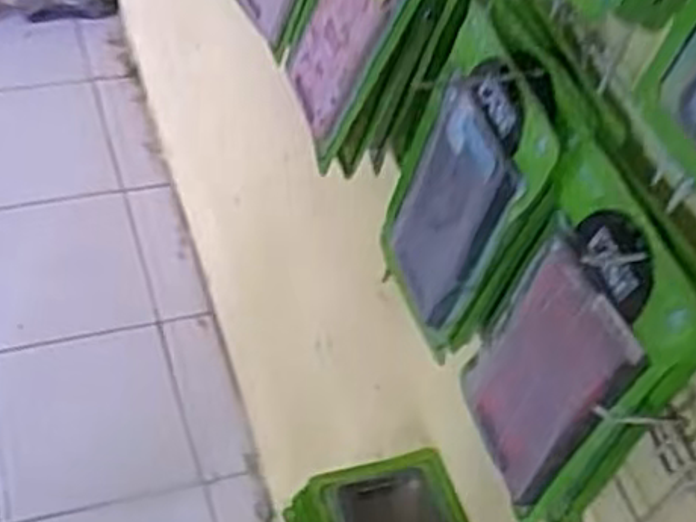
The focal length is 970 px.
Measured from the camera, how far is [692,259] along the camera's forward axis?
43.0 centimetres

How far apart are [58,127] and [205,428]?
0.649 m

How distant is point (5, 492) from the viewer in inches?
54.07

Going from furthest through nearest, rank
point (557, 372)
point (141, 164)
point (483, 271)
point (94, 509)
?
point (141, 164)
point (94, 509)
point (483, 271)
point (557, 372)

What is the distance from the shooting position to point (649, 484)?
54.2 centimetres

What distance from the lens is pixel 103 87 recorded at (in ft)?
5.979

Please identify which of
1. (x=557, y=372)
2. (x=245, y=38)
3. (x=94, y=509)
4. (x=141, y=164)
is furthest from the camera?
(x=141, y=164)

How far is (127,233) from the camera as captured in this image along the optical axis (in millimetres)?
1662

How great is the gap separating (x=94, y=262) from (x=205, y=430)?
1.130 ft

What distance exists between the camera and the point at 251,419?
1.509 meters

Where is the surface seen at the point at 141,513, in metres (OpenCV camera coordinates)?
(-0.301, 0.368, 1.401)

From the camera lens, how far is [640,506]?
0.540m

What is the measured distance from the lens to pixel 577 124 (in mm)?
483

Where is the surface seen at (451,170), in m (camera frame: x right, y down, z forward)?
(0.060, -0.052, 0.568)

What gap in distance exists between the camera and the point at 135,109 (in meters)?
1.815

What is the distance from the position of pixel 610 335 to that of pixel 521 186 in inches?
3.88

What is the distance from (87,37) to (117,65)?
82mm

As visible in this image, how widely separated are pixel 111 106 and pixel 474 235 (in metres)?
1.387

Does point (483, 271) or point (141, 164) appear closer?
point (483, 271)

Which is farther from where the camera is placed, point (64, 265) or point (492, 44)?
point (64, 265)

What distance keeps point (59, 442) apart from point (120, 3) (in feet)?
2.707

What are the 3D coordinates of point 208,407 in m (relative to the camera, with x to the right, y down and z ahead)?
(-0.220, 0.231, 1.518)

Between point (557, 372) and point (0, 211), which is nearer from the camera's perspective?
point (557, 372)
